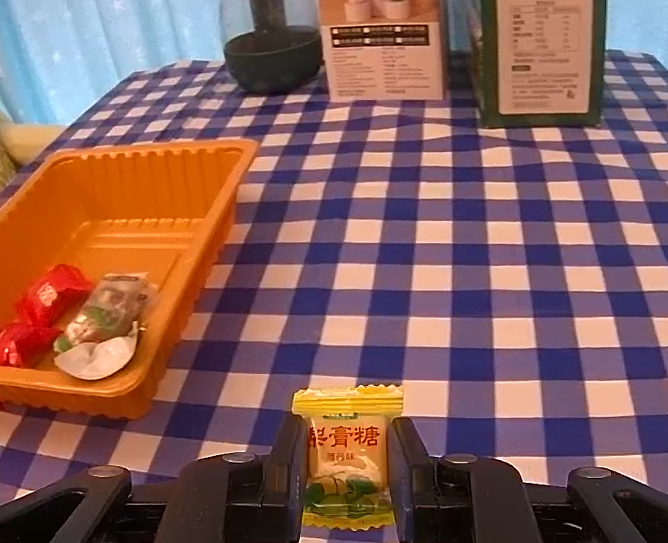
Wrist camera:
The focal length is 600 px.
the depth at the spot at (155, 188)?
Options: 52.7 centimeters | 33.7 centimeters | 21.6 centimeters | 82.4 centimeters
52.7 centimeters

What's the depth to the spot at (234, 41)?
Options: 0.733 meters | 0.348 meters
0.733 meters

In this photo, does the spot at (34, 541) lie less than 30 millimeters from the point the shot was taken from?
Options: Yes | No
No

